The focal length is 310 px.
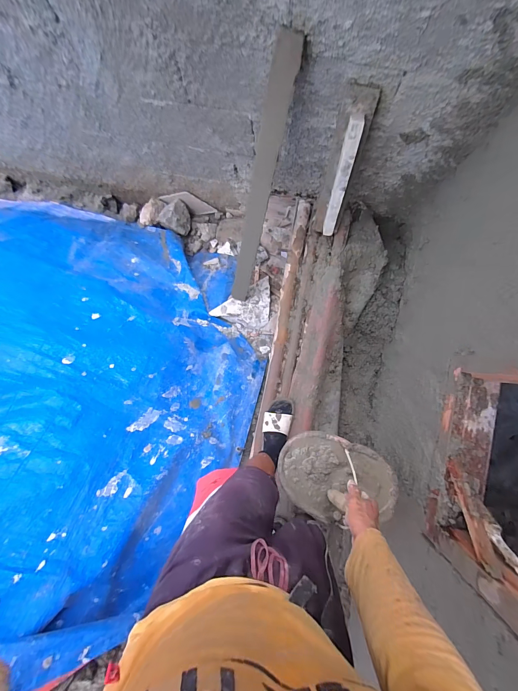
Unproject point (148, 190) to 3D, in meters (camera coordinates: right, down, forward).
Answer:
(-0.560, -0.781, 1.545)

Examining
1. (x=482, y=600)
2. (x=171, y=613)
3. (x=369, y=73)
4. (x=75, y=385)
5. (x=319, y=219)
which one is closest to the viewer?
(x=171, y=613)

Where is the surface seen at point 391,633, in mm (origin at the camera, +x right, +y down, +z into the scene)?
(155, 336, 357)

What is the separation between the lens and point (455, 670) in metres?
0.308

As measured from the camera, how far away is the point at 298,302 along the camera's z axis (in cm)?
120.0

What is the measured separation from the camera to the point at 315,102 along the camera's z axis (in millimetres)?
881

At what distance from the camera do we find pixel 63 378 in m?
1.020

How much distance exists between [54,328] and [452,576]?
1354mm

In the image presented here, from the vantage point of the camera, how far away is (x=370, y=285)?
4.131 ft

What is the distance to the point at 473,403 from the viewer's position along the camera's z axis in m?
0.779

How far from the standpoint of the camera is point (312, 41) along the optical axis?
28.20 inches

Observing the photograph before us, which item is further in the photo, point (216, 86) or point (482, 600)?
point (216, 86)

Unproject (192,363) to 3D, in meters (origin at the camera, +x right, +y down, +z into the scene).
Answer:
(-0.291, 0.078, 1.349)

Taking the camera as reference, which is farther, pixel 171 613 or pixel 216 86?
pixel 216 86

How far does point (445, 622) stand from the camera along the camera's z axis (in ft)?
2.178

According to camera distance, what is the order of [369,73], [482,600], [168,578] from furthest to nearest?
[369,73], [482,600], [168,578]

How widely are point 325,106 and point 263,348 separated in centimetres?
94.5

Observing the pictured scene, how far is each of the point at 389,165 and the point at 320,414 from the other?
92.7 cm

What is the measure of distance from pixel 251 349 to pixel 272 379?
0.323 metres

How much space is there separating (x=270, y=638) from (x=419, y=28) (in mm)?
1070

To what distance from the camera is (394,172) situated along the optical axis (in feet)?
3.535

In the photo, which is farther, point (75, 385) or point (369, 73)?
point (75, 385)

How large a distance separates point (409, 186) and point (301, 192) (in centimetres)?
42.0
